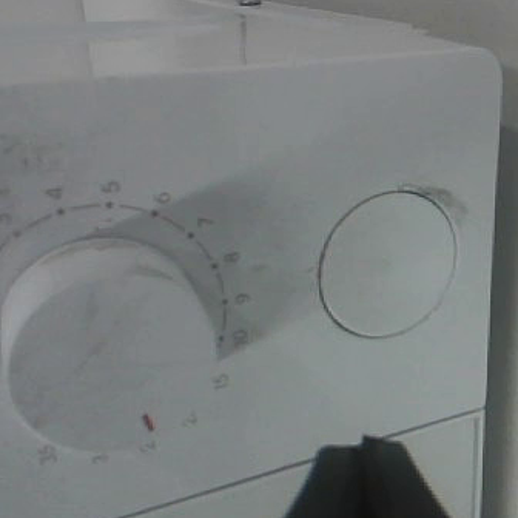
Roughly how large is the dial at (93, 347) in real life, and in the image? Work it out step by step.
Physical size ~ 3.6 cm
Endpoints: (9, 388), (198, 297)
Size in pixels = sqrt((198 - 9)**2 + (388 - 297)**2) = 210 px
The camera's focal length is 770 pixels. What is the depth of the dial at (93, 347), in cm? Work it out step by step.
Depth = focal length * physical size / size in pixels = 770 * 3.6 / 210 = 13.2 cm
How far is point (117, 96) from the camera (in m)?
0.142
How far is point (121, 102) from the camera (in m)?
0.143
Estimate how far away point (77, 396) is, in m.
0.141
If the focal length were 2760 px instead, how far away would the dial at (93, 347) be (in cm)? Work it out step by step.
Depth = focal length * physical size / size in pixels = 2760 * 3.6 / 210 = 47.3 cm
